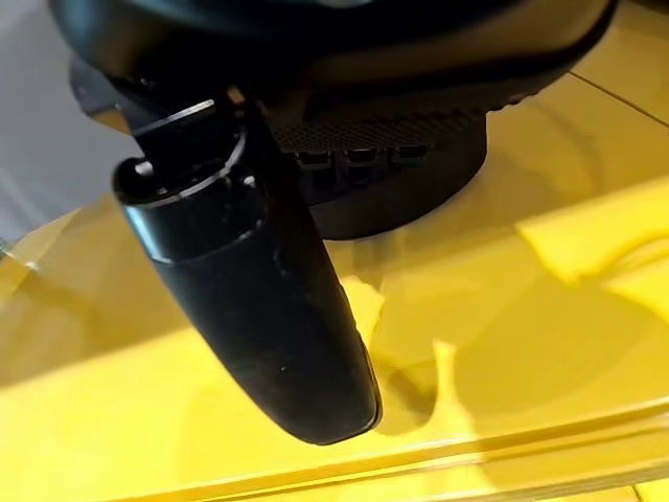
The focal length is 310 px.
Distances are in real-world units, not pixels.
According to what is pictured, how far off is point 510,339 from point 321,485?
9.6cm

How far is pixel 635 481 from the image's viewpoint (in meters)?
0.099

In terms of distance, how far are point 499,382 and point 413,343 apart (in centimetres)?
3.7

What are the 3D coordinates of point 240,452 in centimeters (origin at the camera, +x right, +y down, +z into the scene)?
(-4.2, 8.7, 14.5)

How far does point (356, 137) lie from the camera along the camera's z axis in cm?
6.9

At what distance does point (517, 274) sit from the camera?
0.149m

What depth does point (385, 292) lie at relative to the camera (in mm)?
171

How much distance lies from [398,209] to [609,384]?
4.74 inches

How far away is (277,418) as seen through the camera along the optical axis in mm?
82

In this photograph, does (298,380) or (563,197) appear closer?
(298,380)

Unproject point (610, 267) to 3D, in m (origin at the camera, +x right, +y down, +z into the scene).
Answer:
(0.119, 0.003, 0.135)

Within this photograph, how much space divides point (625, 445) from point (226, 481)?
0.150m

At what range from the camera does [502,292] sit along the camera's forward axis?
0.146m

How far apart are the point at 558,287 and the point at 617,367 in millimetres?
38

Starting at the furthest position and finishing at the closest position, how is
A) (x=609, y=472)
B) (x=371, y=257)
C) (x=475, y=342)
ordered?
(x=371, y=257) → (x=475, y=342) → (x=609, y=472)

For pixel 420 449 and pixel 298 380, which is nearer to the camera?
pixel 298 380

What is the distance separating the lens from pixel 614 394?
10.6 centimetres

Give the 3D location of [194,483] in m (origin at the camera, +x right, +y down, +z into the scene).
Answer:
(-0.062, 0.100, 0.143)

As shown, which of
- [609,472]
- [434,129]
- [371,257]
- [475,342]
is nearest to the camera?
[434,129]

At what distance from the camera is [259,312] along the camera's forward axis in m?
0.061

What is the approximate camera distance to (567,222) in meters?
0.156

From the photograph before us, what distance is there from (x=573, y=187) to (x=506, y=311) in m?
0.083

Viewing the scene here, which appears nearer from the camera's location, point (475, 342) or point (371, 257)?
point (475, 342)
